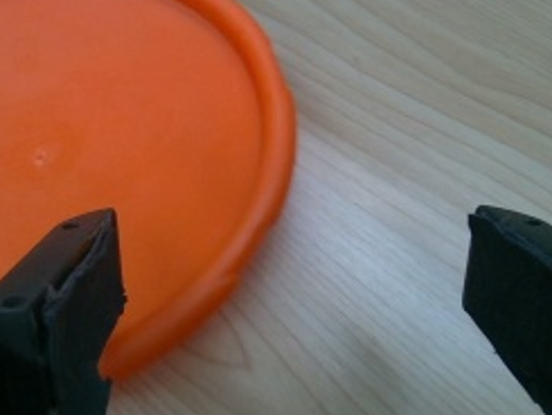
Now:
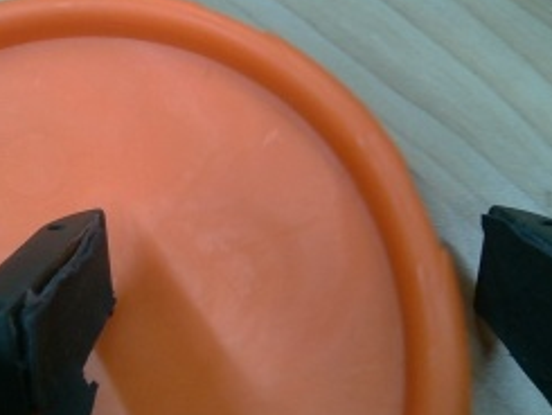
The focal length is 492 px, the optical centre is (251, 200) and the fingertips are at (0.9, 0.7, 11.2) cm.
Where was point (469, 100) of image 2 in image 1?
[304, 12]
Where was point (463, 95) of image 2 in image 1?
[300, 10]
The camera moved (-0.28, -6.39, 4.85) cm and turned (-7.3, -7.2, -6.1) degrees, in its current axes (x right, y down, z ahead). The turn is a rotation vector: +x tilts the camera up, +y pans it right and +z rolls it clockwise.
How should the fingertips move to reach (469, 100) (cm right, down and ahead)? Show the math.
In image 1: (304, 12)
Lens distortion: small
With the camera's turn undone = (304, 12) rotated by (7.3, 7.2, 6.1) degrees = (398, -59)
Shift in y = -59 − 100 = -159 px
Pixels from centre = -59 − 200 = -259 px
Depth = (focal length × move down − pixels from centre × move ahead) / shift = (492 × (-6.39) − (-259) × 4.85) / (-159) = (-3143.88 − (-1256.15)) / (-159) = -1887.73 / (-159) = 11.9 cm
Right of the camera = (x − centre x) × depth / focal length = (469 − 251) × 11.9 / 492 = 5.3 cm
Down from the camera = (y − centre y) × depth / focal length = (100 − 200) × 11.9 / 492 = -2.4 cm
From the fingertips = (right, down, depth) − fingertips = (5.3, -2.4, 11.9) − (0.9, 0.7, 11.2) = (4.4, -3.1, 0.7) cm
Is that point where the fingertips would close? no
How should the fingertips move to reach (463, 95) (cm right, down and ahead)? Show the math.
In image 1: (300, 10)
Lens distortion: small
With the camera's turn undone = (300, 10) rotated by (7.3, 7.2, 6.1) degrees = (394, -61)
Shift in y = -61 − 95 = -156 px
Pixels from centre = -61 − 200 = -261 px
Depth = (focal length × move down − pixels from centre × move ahead) / shift = (492 × (-6.39) − (-261) × 4.85) / (-156) = (-3143.88 − (-1265.85)) / (-156) = -1878.03 / (-156) = 12.0 cm
Right of the camera = (x − centre x) × depth / focal length = (463 − 251) × 12.0 / 492 = 5.2 cm
Down from the camera = (y − centre y) × depth / focal length = (95 − 200) × 12.0 / 492 = -2.6 cm
From the fingertips = (right, down, depth) − fingertips = (5.2, -2.6, 12.0) − (0.9, 0.7, 11.2) = (4.3, -3.3, 0.8) cm
Is that point where the fingertips would close? no
